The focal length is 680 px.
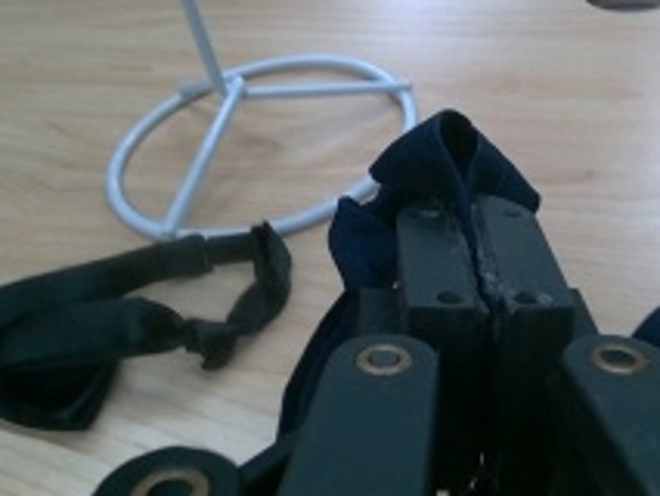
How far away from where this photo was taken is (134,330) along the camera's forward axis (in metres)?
0.199

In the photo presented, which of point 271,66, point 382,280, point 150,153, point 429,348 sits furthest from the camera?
point 271,66

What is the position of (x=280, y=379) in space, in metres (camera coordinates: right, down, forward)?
(-0.014, 0.039, 0.204)

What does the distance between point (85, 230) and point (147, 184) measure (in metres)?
0.032

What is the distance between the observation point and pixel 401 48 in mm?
341

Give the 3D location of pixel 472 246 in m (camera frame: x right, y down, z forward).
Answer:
(0.020, 0.000, 0.094)

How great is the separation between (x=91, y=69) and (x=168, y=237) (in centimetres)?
18.6

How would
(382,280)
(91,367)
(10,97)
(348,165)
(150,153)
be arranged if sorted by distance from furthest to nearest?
1. (10,97)
2. (150,153)
3. (348,165)
4. (91,367)
5. (382,280)

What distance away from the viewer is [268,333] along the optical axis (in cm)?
21.8

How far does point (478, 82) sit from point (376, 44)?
0.071 m

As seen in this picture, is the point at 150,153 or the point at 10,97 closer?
the point at 150,153

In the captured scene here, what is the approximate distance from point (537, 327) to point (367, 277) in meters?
0.055

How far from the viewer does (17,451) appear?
20.8cm

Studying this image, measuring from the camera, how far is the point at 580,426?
6.6 cm

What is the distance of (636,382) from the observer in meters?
0.066

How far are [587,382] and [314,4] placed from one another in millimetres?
377

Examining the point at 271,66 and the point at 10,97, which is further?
the point at 10,97

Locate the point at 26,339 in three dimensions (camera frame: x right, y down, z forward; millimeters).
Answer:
(-86, 26, 206)

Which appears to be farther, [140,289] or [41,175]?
[41,175]

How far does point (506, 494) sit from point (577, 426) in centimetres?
2.0

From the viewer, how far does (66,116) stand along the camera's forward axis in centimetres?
36.0

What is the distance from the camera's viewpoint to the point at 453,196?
0.356 ft

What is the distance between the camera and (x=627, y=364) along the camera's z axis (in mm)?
70
